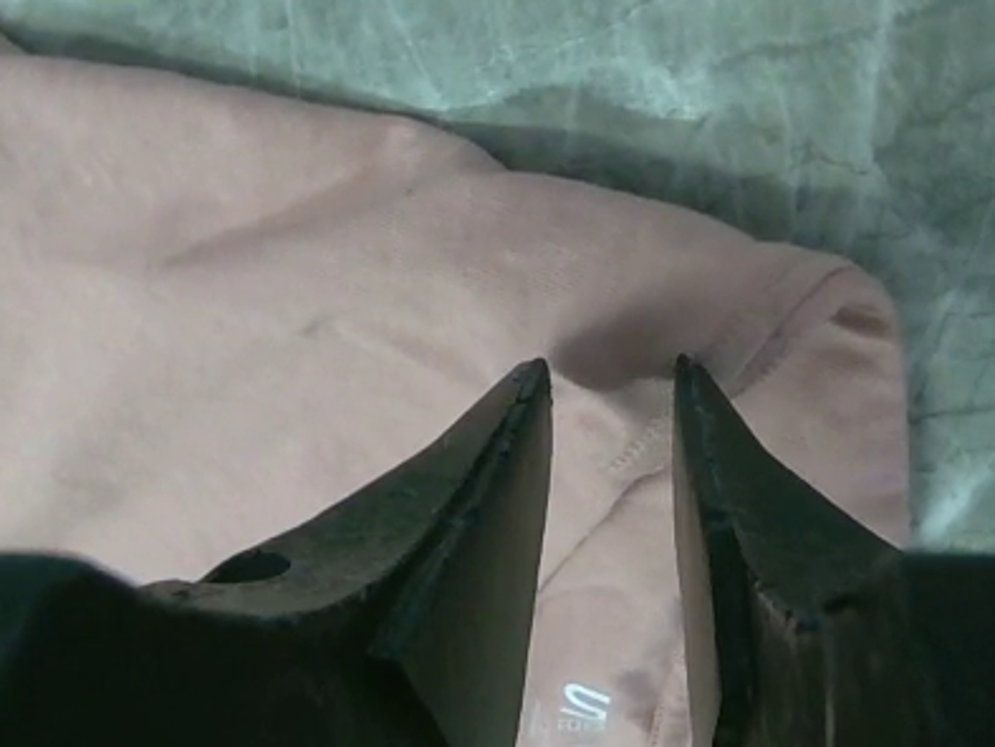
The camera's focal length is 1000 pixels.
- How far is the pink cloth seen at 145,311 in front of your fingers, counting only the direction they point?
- approx. 4.4 centimeters
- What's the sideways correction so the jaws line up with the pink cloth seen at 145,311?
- left by 10.1 centimeters
